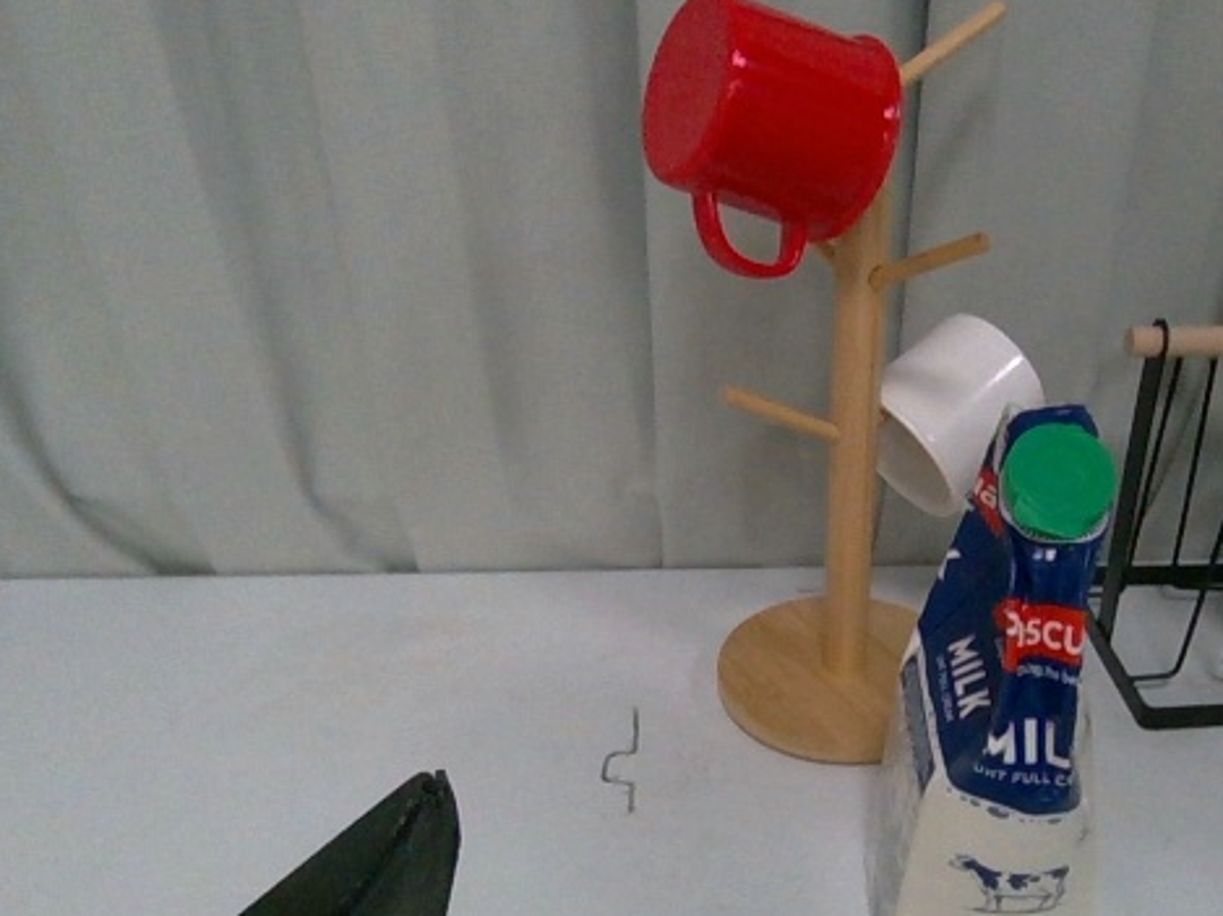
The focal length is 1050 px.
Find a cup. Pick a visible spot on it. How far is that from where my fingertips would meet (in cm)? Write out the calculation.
Where the fingertips would meet: pixel (861, 784), depth ≈ 10.2 cm
Cup: pixel (773, 116), depth ≈ 33.7 cm
Forward = object depth - fingertip depth = 33.7 - 10.2 = 23.5 cm
Right of the fingertips ≈ -0.8 cm
Down from the fingertips ≈ -16.7 cm
Straight-line distance = √(forward² + right² + down²) = √(23.5² + (-0.8)² + (-16.7)²) = 28.8 cm
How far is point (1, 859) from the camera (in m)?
0.43
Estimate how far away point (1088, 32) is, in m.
0.44
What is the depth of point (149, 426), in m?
0.54
